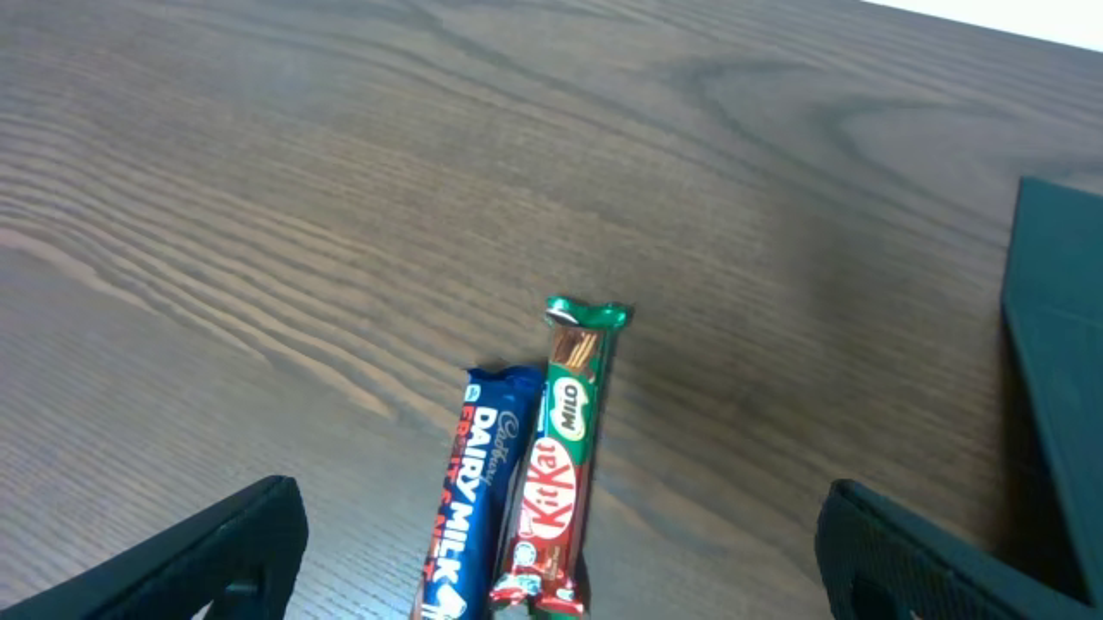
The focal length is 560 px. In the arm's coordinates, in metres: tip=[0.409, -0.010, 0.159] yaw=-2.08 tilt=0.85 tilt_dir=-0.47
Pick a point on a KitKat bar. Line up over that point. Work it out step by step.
KitKat bar: at (548, 508)
Where the gripper would land: (568, 530)
Gap right in the image: about -0.008 m
Gap up in the image: about 0.009 m
Image right, in the arm's axes = (cos(yaw), sin(yaw)) = (cos(-2.08), sin(-2.08)) = (-0.487, -0.873)
Image up, in the arm's axes = (-sin(yaw), cos(yaw)) = (0.873, -0.487)
Move = gap right * image right + gap up * image up = -0.008 * (-0.487, -0.873) + 0.009 * (0.873, -0.487) = (0.012, 0.003) m
Target = tip + move = (0.409, -0.010) + (0.012, 0.003) = (0.421, -0.007) m
Distance to move = sqrt(0.012^2 + 0.003^2) = 0.012 m
Lined up before the move (within 0.02 m)? 0.012 < 0.02, so yes
